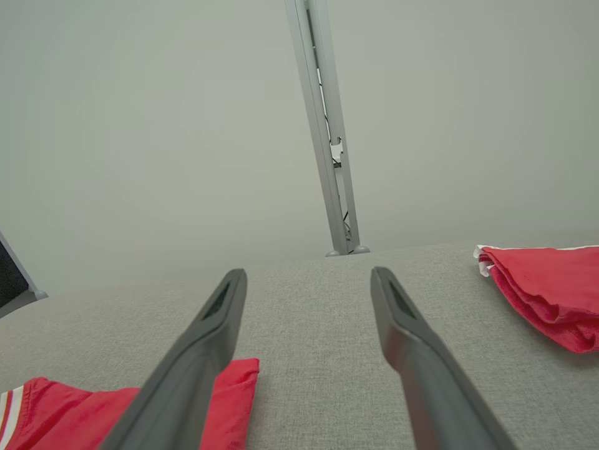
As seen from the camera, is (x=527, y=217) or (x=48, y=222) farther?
(x=48, y=222)

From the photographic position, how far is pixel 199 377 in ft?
0.22

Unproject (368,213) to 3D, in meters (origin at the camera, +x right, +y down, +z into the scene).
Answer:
(0.164, -0.027, 0.736)

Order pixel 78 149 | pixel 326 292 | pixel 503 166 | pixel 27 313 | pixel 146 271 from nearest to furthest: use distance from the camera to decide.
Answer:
pixel 326 292 < pixel 27 313 < pixel 503 166 < pixel 78 149 < pixel 146 271

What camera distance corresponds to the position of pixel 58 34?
2.213 feet

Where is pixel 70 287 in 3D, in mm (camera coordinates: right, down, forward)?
(-710, 194, 934)

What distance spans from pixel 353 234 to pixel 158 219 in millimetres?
505

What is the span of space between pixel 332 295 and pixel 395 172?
430mm

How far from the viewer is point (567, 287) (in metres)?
0.23

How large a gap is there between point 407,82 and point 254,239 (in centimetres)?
48.8

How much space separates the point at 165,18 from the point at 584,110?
2.765ft

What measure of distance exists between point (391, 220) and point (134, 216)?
0.66 m

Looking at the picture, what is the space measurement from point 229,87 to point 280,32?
0.487 ft

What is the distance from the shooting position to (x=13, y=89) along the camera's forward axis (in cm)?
72.6

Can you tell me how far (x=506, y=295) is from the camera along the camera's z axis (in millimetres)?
263

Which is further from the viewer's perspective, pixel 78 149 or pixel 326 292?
pixel 78 149

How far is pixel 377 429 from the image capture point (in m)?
0.19

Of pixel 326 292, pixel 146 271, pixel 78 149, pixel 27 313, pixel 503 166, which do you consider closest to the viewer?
pixel 326 292

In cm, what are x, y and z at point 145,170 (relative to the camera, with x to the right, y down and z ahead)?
(-37.8, -13.3, 76.6)

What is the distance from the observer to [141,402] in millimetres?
58

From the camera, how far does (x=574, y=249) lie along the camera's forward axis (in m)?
0.30

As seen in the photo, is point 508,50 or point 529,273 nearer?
point 529,273

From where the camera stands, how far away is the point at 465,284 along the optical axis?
0.32m
